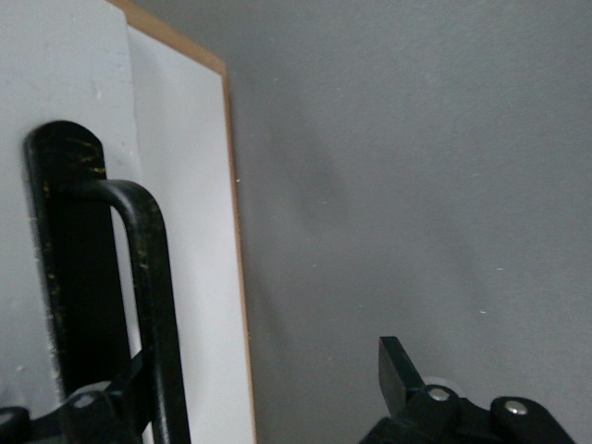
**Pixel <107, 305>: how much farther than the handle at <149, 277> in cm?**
2.8

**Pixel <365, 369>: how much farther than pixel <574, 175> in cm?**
5.5

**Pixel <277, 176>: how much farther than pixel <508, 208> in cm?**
4.0

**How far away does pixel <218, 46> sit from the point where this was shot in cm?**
27.2

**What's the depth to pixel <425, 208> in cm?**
24.8

